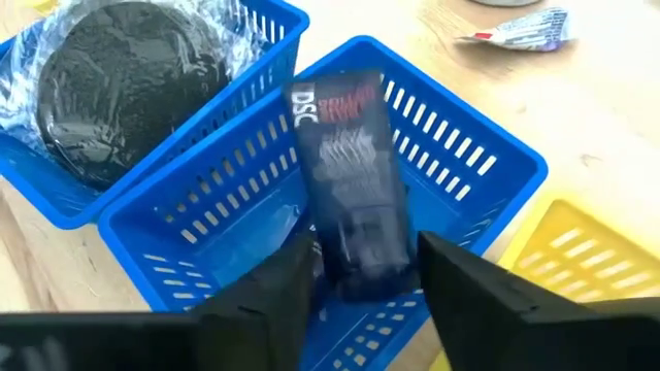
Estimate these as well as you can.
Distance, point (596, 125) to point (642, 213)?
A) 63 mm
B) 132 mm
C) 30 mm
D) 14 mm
A)

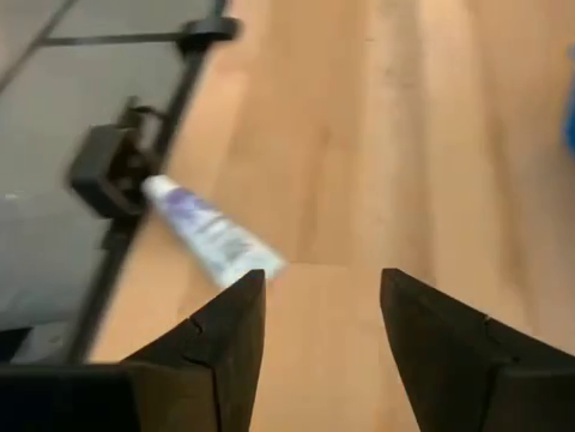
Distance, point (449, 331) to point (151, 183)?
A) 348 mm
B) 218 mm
B)

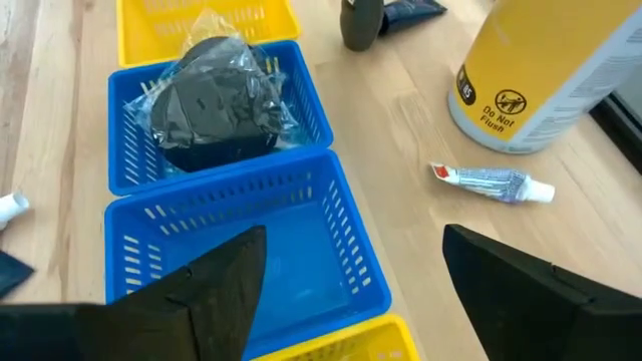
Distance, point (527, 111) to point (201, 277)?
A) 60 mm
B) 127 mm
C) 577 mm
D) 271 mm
D)

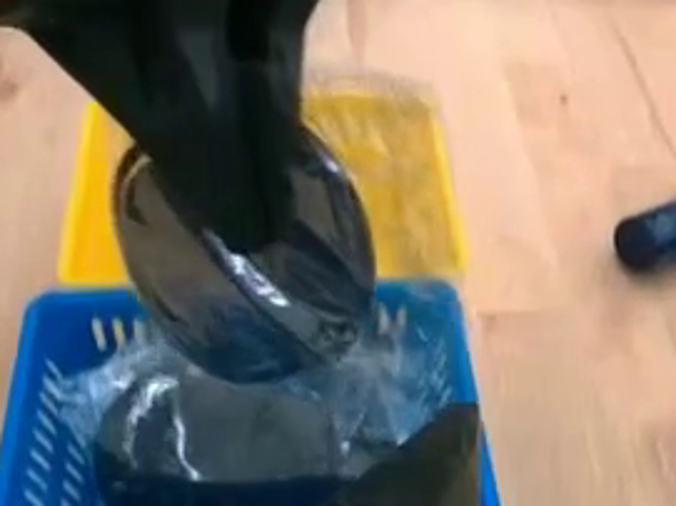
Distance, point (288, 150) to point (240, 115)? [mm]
17 mm

